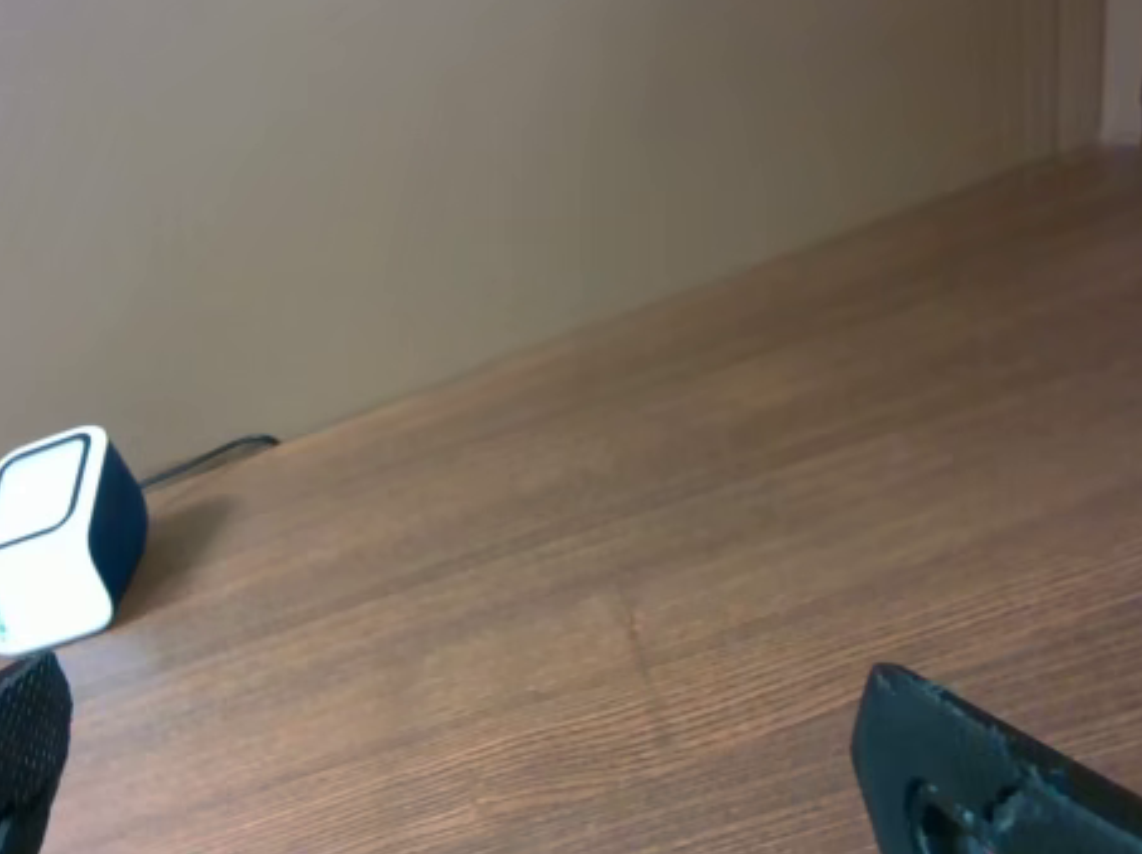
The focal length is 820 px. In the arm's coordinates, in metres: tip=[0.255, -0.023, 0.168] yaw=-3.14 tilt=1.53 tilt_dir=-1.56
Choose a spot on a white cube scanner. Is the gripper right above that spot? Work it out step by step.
White cube scanner: at (51, 555)
Spot straight below the gripper: below the picture
Gap right in the picture ≈ -0.295 m
Gap up in the picture ≈ 0.306 m
Picture right, in the arm's axes = (cos(yaw), sin(yaw)) = (cos(-3.14), sin(-3.14)) = (-1.000, -0.002)
Picture up, in the arm's axes = (-sin(yaw), cos(yaw)) = (0.002, -1.000)
Move = gap right · picture right + gap up · picture up = -0.295 · (-1.000, -0.002) + 0.306 · (0.002, -1.000) = (0.296, -0.305) m
Goal = tip + move = (0.255, -0.023) + (0.296, -0.305) = (0.551, -0.328) m
Distance to move = √(0.296² + (-0.305)²) = 0.425 m
Lined up (within 0.02 m)? 0.425 ≥ 0.02, so no
